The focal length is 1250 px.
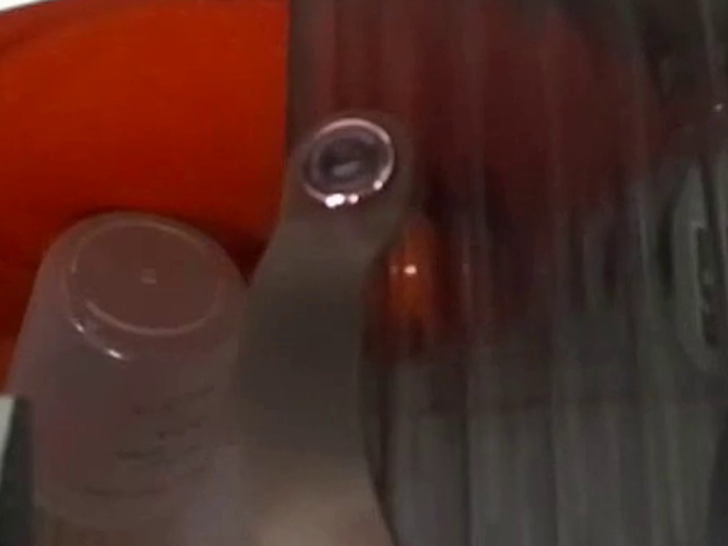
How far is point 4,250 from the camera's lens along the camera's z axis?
0.459 m

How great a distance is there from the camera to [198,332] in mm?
436

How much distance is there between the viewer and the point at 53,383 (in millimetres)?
437

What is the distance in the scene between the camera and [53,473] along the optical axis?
441 mm

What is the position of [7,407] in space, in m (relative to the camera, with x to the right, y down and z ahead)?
(-0.043, 0.016, 0.146)

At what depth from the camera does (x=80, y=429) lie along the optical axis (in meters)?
0.438

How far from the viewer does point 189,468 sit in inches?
17.32

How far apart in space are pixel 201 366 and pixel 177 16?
15.1 cm

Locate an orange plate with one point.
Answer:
(62, 136)

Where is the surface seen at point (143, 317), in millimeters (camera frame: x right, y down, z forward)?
(-77, 16, 432)

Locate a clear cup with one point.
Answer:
[140, 358]

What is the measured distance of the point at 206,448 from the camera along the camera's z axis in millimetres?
439

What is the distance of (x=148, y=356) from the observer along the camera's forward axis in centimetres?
43.2
